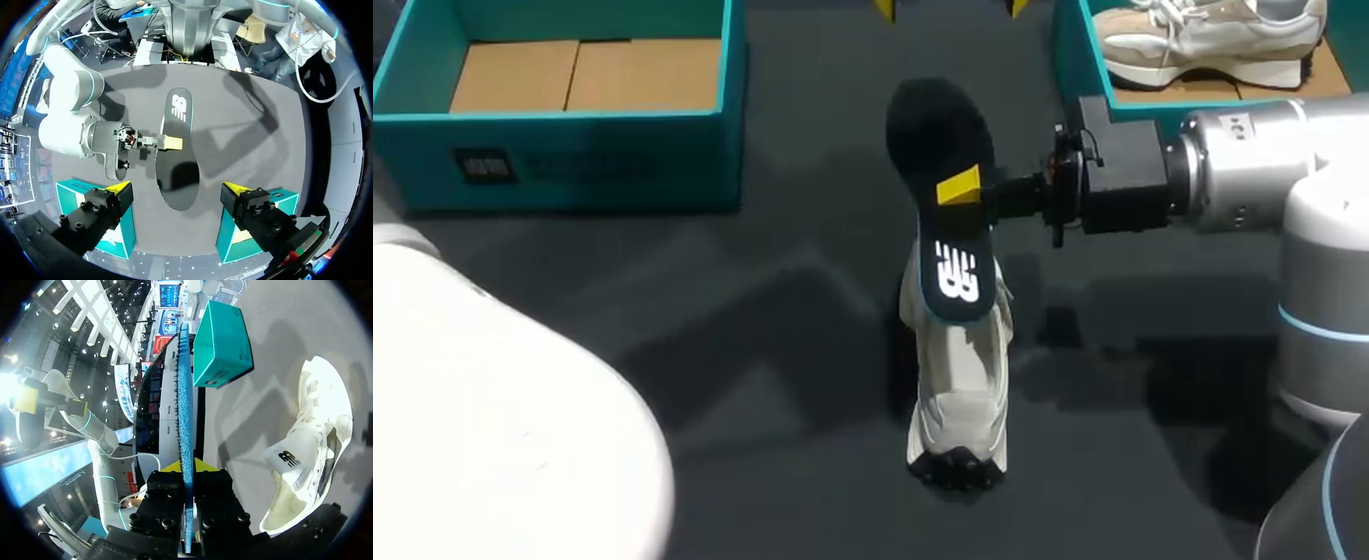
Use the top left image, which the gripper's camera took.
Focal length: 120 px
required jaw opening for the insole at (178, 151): 6.8cm
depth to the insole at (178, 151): 24.3cm
